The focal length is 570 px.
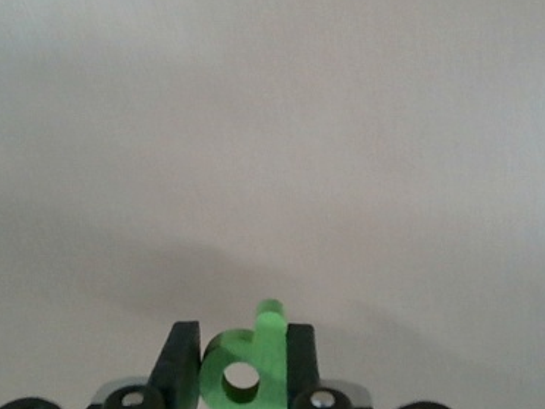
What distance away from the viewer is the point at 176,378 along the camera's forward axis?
0.132m

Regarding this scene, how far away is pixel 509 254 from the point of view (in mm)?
209

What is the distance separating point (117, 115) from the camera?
8.30 inches

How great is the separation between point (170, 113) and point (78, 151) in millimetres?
38

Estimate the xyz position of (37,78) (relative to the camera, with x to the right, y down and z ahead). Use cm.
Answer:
(-8.9, -4.8, 21.1)

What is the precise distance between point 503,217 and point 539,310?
37 mm

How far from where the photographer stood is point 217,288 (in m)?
0.219

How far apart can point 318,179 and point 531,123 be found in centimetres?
7.9

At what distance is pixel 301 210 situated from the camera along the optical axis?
0.695 ft

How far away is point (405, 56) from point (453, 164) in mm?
43

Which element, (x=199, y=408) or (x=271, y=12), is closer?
(x=271, y=12)

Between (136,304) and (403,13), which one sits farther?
(136,304)

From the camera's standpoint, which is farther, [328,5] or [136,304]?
[136,304]

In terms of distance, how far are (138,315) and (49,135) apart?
7.7cm

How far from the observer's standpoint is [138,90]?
0.686ft

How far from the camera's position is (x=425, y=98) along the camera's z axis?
0.202m

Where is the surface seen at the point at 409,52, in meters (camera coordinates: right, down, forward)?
(0.049, -0.055, 0.200)

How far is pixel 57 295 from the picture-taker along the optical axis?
0.733ft

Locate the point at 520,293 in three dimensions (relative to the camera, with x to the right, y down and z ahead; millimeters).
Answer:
(92, 33, 211)

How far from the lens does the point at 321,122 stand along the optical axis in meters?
0.206

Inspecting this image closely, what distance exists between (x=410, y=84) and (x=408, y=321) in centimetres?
8.8
